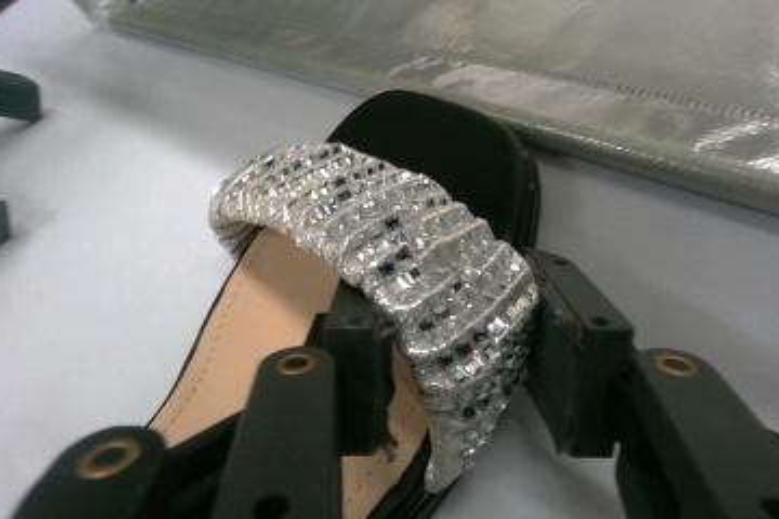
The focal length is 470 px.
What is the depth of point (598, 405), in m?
0.072
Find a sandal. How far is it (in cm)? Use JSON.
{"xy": [433, 137], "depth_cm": 13.1}
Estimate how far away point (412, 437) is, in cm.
8.9
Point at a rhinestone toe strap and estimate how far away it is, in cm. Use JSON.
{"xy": [362, 210], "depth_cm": 8.6}
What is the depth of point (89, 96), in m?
0.259
